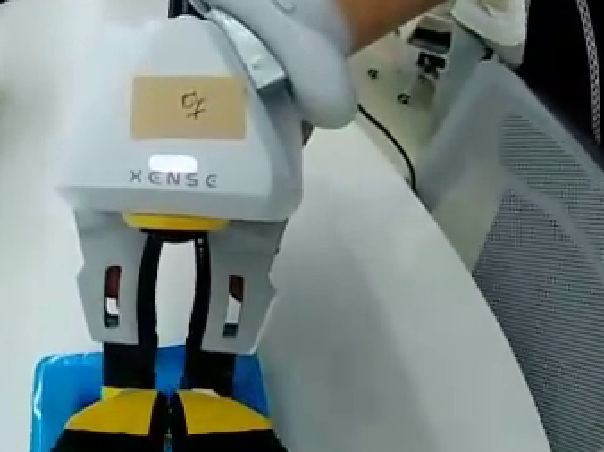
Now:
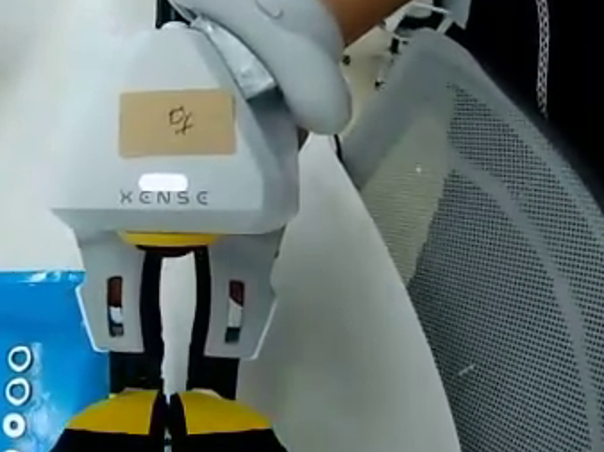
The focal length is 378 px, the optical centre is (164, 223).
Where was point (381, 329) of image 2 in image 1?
[477, 349]
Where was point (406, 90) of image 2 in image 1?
[474, 121]
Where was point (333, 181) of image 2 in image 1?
[411, 212]
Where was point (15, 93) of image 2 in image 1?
[58, 129]
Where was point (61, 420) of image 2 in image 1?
out of view
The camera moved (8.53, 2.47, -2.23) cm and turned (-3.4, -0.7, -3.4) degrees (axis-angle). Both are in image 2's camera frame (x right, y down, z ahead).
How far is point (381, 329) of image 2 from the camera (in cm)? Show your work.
Same point in image 1: (477, 349)
Lens distortion: too large to triangulate
Estimated depth ≈ 23.1 cm
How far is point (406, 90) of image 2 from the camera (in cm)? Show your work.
Same point in image 1: (474, 121)
Lens distortion: too large to triangulate
Estimated depth ≈ 27.4 cm
